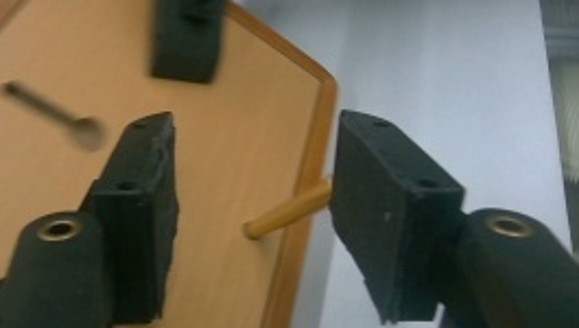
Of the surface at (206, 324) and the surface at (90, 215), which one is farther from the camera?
the surface at (206, 324)

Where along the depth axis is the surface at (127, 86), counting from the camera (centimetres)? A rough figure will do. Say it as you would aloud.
fifteen centimetres

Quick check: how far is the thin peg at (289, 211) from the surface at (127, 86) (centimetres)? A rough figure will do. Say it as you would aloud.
six centimetres

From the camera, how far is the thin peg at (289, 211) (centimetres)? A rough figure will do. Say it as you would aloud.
thirteen centimetres

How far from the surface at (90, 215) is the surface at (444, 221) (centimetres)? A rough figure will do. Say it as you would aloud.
six centimetres

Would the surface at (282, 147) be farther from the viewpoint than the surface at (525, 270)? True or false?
true

